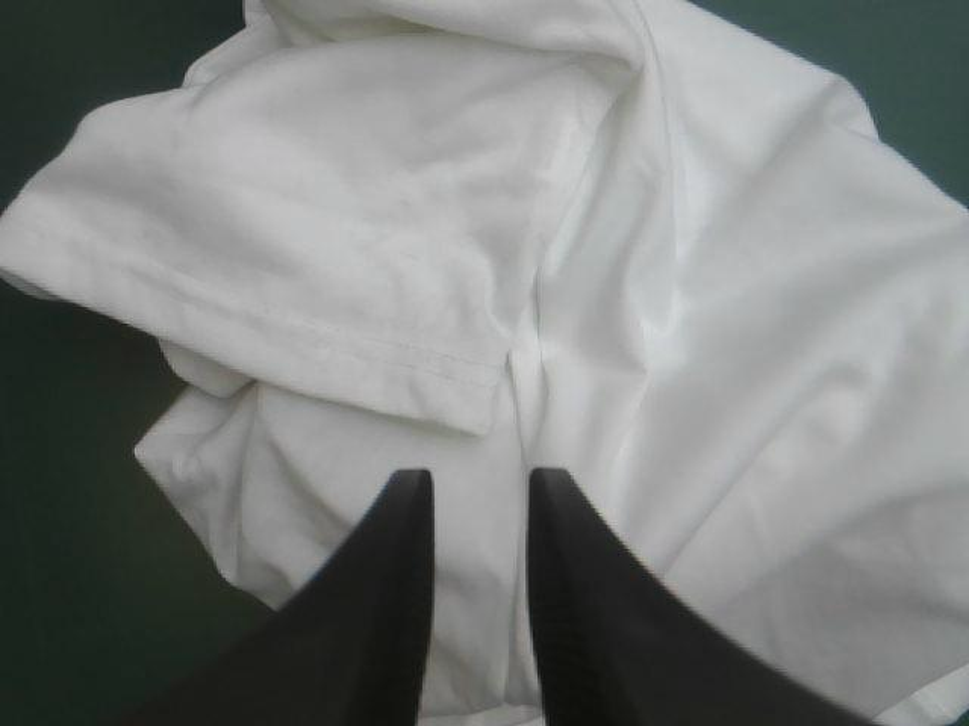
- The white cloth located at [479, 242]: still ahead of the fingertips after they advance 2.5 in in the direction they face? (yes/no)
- yes
